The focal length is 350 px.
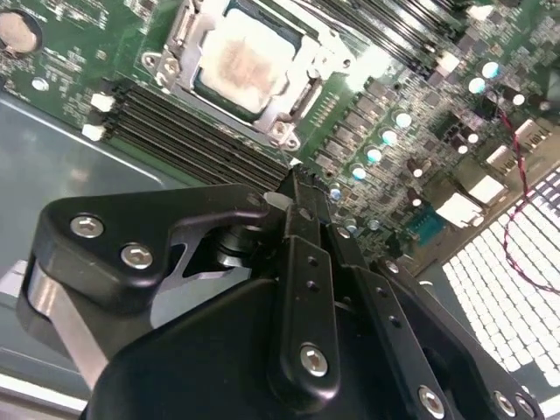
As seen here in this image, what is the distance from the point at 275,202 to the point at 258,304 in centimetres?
5.5

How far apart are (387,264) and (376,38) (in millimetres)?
127

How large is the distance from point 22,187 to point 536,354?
30.8cm

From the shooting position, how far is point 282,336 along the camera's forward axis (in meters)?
0.07

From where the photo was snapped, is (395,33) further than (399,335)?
Yes

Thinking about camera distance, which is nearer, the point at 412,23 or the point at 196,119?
the point at 412,23

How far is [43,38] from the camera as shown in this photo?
18.9 cm

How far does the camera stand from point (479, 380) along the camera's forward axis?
0.264 ft

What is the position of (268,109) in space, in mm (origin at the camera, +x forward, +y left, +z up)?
(199, 6, 57)

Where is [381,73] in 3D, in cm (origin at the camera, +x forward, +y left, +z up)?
(19.2, -5.7, 7.5)

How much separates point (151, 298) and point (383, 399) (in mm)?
50

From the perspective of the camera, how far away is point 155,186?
22.3cm

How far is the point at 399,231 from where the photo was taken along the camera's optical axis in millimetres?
250

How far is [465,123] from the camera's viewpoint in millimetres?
197

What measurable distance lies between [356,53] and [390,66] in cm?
2.0

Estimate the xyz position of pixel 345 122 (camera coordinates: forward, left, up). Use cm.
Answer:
(20.8, -4.0, 5.2)

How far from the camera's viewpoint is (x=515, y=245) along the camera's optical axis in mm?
180

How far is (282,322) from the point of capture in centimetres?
6.9

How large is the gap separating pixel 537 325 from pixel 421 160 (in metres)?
0.11

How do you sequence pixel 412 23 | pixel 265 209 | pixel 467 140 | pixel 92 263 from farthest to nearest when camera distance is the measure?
pixel 467 140 → pixel 412 23 → pixel 265 209 → pixel 92 263

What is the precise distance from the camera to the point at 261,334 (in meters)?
0.07

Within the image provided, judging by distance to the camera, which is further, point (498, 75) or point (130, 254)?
point (498, 75)

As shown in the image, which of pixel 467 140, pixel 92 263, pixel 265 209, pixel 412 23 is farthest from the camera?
pixel 467 140
